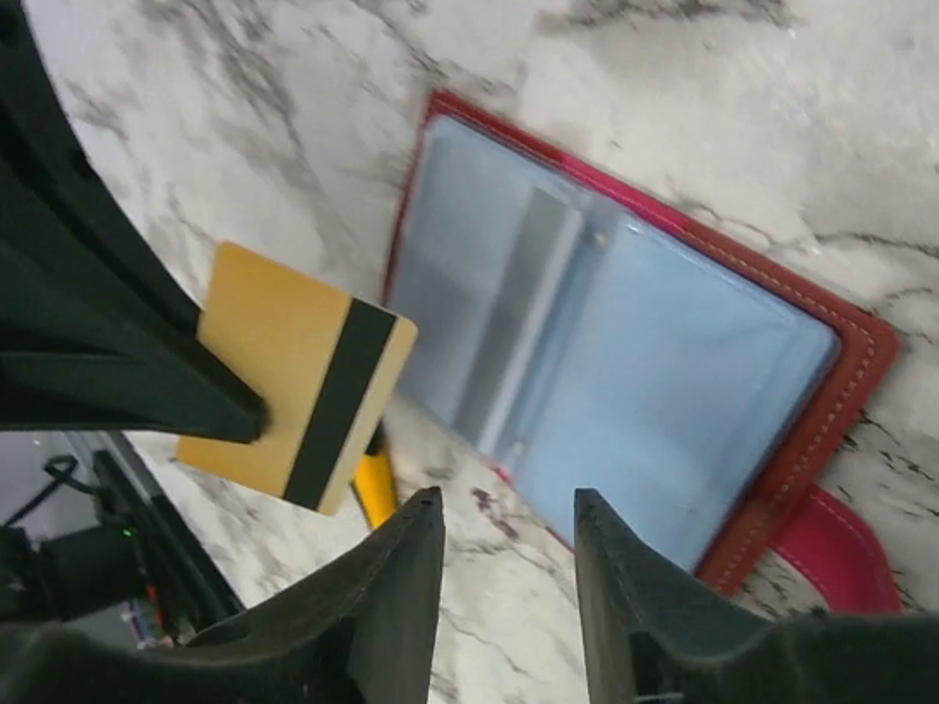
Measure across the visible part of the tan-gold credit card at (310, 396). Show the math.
True size ≈ 4.7 cm
Edge pixels: (218, 357), (376, 424)
Size in the image = sqrt((376 - 218)^2 + (424 - 357)^2) = 172 px
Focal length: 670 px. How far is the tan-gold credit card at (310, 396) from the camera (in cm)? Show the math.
Depth = focal length * true size / size in the image = 670 * 4.7 / 172 = 18.3 cm
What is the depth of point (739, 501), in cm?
16.4
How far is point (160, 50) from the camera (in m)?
0.34
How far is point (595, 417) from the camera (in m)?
0.19
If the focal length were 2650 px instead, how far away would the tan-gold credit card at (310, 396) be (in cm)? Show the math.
Depth = focal length * true size / size in the image = 2650 * 4.7 / 172 = 72.4 cm
